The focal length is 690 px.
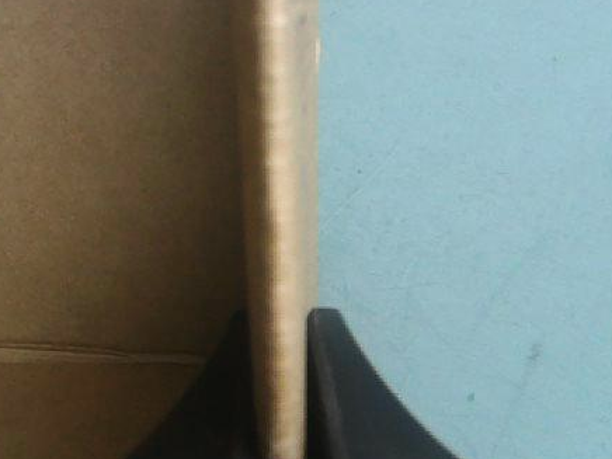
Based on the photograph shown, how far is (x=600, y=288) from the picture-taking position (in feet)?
1.156

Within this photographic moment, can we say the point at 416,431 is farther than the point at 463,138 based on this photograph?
No

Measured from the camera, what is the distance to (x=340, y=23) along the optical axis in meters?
0.330

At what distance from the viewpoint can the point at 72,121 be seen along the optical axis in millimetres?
168

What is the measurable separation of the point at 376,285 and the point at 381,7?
0.441 feet

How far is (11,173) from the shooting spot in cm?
17.2

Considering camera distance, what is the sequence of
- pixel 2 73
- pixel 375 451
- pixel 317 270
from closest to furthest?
1. pixel 375 451
2. pixel 2 73
3. pixel 317 270

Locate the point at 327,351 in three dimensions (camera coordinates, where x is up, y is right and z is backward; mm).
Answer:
(-18, 3, -103)

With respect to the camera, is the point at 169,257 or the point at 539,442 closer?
the point at 169,257

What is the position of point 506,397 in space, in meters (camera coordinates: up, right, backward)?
(-0.078, 0.093, -0.340)

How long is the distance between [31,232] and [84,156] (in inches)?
1.00

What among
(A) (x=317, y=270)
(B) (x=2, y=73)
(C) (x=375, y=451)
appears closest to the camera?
(C) (x=375, y=451)

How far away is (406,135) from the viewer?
1.098ft

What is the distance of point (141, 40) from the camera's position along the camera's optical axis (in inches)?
6.35

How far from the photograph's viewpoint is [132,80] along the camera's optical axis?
0.540 feet

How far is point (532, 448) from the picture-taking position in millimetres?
341

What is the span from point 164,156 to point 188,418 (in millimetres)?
96

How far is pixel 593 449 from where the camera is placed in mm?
347

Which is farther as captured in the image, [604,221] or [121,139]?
[604,221]

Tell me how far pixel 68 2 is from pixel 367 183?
0.636ft

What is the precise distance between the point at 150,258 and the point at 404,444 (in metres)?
0.112

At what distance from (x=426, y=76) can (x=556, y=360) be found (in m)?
0.150

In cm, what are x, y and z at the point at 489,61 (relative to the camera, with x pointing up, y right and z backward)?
(8.4, 9.1, -34.5)
